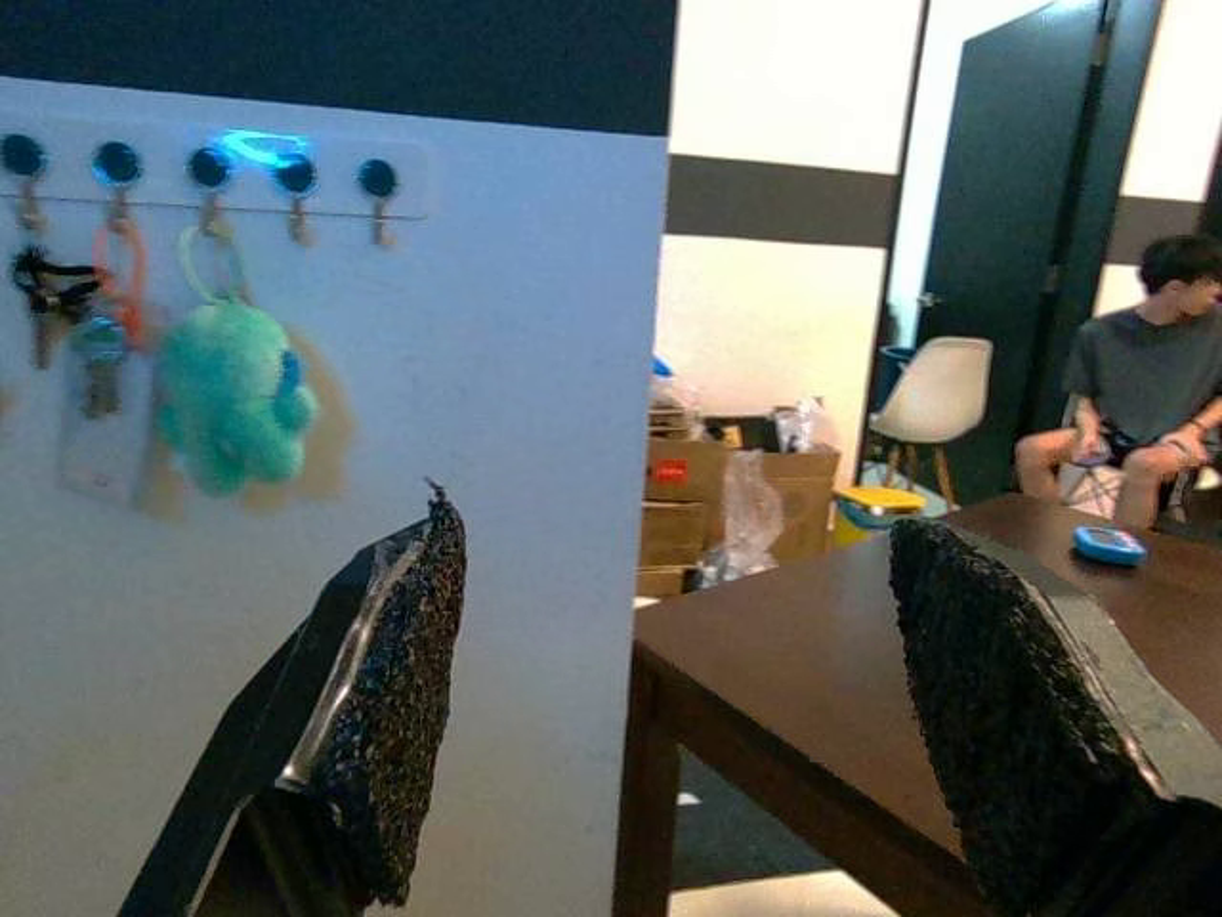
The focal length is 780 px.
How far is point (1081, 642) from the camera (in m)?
0.08
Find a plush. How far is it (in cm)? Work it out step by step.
Location: (235, 415)
Endpoints: (196, 310), (264, 481)
Apparent span = sqrt((264 - 196)^2 + (481 - 310)^2) = 184 px
Actual span: about 8.7 cm
Depth = focal length * actual span / apparent span = 780 * 8.7 / 184 = 36.9 cm
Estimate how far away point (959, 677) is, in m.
0.09
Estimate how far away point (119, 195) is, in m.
0.36
